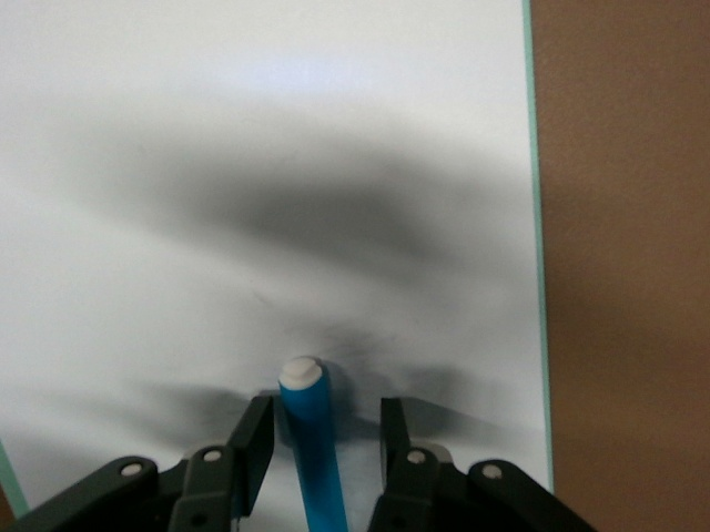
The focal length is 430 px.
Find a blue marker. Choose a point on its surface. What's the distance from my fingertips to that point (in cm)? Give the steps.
Where the fingertips would meet: pixel (329, 424), depth: about 16.4 cm
Blue marker: pixel (312, 444), depth: about 15.1 cm
Ahead = object depth - fingertip depth = 15.1 - 16.4 = -1.3 cm
Right of the fingertips: about -0.5 cm
Down from the fingertips: about 0.3 cm
Straight-line distance = sqrt(ahead^2 + right^2 + down^2) = sqrt((-1.3)^2 + (-0.5)^2 + 0.3^2) = 1.4 cm
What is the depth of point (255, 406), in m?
0.148
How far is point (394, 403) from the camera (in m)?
0.152
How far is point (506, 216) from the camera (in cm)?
14.5
